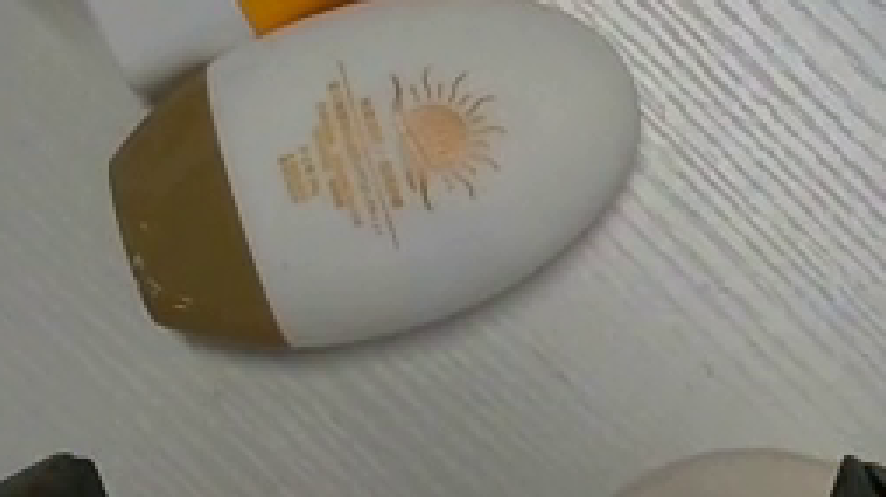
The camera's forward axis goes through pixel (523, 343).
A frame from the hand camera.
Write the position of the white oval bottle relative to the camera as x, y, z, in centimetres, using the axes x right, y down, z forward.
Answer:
(-2.9, -3.1, 24.9)
